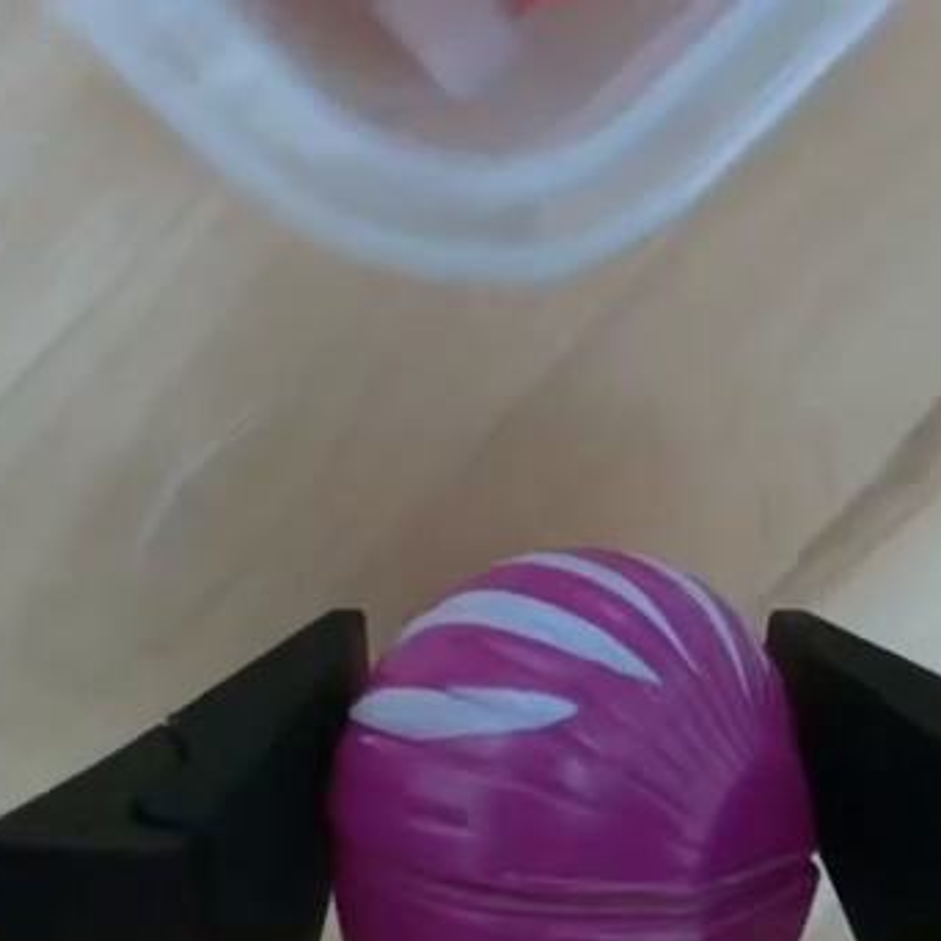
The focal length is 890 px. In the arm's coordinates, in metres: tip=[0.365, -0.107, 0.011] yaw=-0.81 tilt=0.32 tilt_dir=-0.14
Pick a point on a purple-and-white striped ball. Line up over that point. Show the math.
Purple-and-white striped ball: at (573, 821)
Going straight down, the gripper lands at: (579, 658)
Offset right in the image: about -0.012 m
Offset up in the image: about -0.004 m
Image right, in the arm's axes = (cos(yaw), sin(yaw)) = (cos(-0.81), sin(-0.81)) = (0.689, -0.724)
Image up, in the arm's axes = (-sin(yaw), cos(yaw)) = (0.724, 0.689)
Move = offset right * image right + offset up * image up = -0.012 * (0.689, -0.724) + (-0.004) * (0.724, 0.689) = (-0.011, 0.006) m
Target = tip + move = (0.365, -0.107) + (-0.011, 0.006) = (0.354, -0.101) m
Length of the move = sqrt((-0.011)^2 + 0.006^2) = 0.013 m
Lined up to begin with (within 0.02 m)? 0.013 < 0.02, so yes
